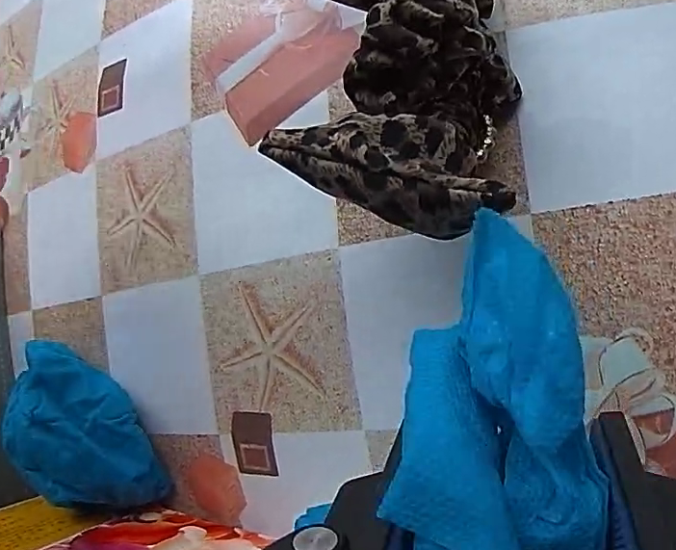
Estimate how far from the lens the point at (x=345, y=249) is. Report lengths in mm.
203 mm
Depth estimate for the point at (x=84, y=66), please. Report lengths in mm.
281 mm
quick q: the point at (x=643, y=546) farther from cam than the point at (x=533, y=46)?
No
